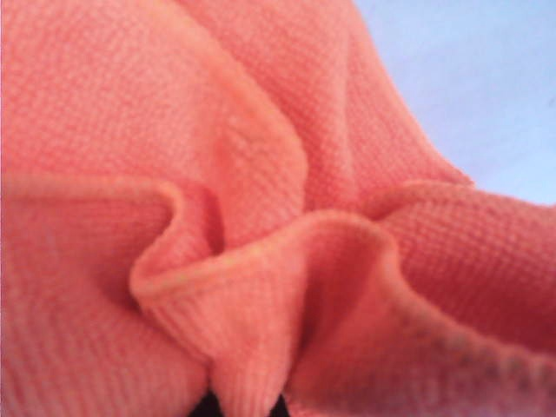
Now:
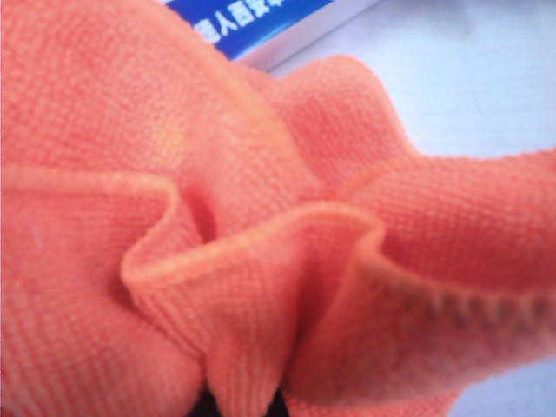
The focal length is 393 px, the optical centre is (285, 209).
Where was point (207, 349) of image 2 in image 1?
moved
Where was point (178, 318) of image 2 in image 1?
moved
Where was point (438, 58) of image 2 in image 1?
out of view
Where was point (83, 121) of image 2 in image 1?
moved
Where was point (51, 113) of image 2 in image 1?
moved
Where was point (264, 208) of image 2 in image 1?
moved
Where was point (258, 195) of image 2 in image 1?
moved
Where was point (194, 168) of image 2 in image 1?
moved
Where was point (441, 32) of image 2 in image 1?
out of view
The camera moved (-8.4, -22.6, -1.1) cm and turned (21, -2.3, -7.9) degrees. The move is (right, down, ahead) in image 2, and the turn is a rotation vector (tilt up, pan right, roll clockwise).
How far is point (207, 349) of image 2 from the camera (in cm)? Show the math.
Same point in image 1: it moved, so can't triangulate
Depth by eye ≈ 8.0 cm
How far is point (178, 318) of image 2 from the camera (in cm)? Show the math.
Same point in image 1: it moved, so can't triangulate
Depth by eye ≈ 7.5 cm
